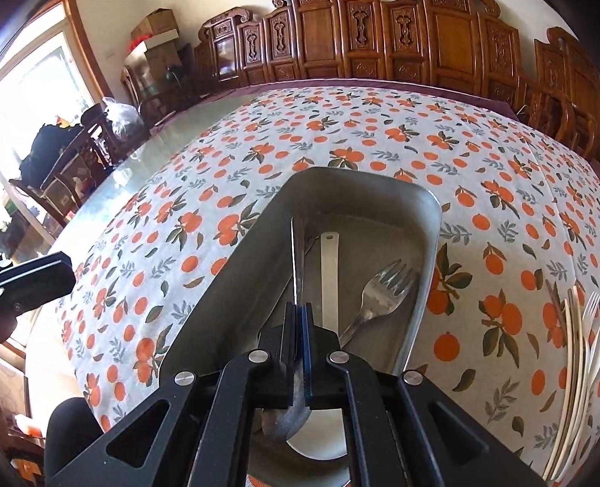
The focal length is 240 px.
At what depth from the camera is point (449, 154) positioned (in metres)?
0.262

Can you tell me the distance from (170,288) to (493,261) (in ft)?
1.024

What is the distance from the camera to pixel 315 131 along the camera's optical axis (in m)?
0.356

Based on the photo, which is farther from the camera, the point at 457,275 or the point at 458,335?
the point at 457,275

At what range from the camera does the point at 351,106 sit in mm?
411

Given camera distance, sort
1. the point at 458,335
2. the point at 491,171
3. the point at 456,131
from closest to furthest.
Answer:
the point at 458,335, the point at 491,171, the point at 456,131

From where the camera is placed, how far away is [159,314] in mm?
196

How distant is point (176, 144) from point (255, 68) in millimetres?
1117

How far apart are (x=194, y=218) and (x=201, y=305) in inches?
6.87

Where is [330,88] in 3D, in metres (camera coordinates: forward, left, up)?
(0.525, -0.080, 0.413)

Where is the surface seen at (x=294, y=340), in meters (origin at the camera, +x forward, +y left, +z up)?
(0.093, 0.002, -0.041)

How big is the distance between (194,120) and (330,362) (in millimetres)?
766

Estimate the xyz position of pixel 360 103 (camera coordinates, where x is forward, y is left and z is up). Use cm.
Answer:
(41.6, -12.5, 29.2)

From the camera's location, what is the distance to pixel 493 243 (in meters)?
0.169

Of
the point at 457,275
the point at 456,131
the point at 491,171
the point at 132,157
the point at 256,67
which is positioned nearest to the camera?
the point at 457,275

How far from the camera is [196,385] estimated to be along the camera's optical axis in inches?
2.47

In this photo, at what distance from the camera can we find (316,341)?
0.298 feet

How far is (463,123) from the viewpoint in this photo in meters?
0.318

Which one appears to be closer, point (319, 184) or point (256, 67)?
point (319, 184)

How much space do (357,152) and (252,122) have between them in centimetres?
27.1

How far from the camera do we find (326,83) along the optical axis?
93.0 centimetres

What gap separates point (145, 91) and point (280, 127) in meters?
1.706
